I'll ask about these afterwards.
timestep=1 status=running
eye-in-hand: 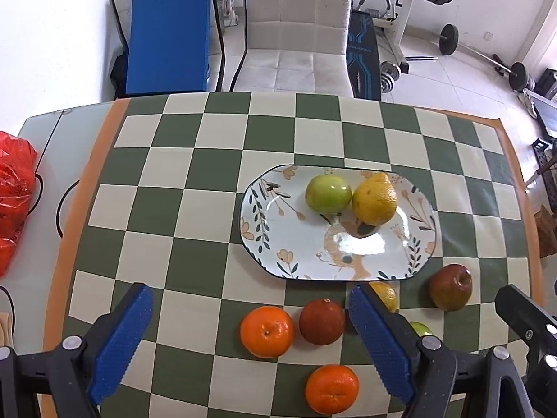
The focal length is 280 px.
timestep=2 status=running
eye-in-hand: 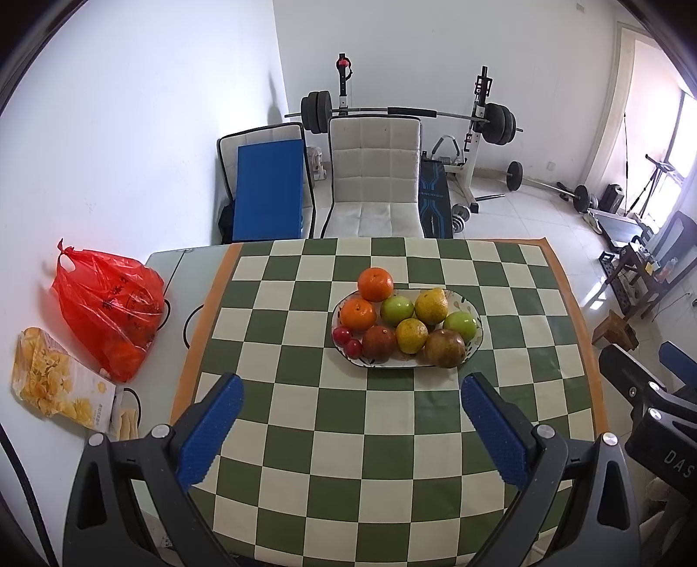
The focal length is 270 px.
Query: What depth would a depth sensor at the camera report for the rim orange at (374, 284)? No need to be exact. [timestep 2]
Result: I'd estimate 45 cm.
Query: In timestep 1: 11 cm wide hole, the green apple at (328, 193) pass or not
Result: yes
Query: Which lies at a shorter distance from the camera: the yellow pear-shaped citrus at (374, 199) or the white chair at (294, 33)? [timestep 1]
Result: The yellow pear-shaped citrus is nearer.
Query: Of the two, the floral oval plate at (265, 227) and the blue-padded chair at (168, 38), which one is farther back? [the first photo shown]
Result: The blue-padded chair sits farther back.
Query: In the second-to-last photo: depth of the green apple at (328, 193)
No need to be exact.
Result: Close to 33 cm.
